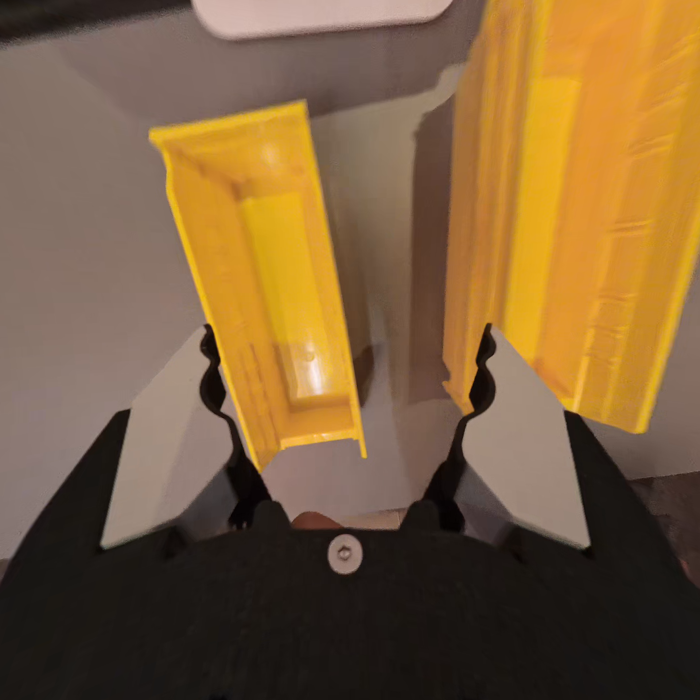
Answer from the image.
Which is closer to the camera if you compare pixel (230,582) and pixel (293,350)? pixel (230,582)
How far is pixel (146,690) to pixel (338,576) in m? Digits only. 0.027
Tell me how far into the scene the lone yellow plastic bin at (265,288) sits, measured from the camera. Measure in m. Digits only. 0.323
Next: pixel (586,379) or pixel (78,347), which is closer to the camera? pixel (586,379)
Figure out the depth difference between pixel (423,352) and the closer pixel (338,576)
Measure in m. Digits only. 0.301
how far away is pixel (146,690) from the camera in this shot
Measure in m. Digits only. 0.037
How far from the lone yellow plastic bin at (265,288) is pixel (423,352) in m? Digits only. 0.195
